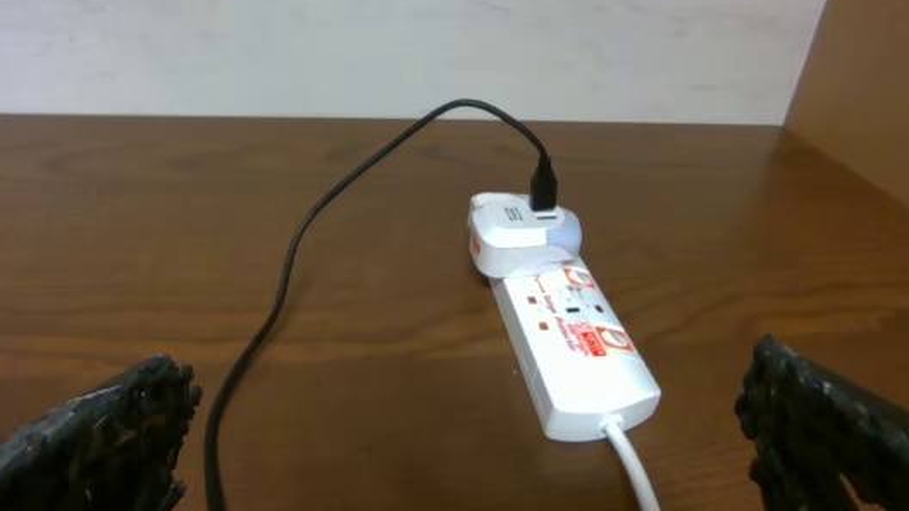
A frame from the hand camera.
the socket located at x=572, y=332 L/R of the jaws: Right.
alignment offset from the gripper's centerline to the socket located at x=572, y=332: 3 inches to the right, 5 inches down.
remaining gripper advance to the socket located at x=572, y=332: 7 inches.
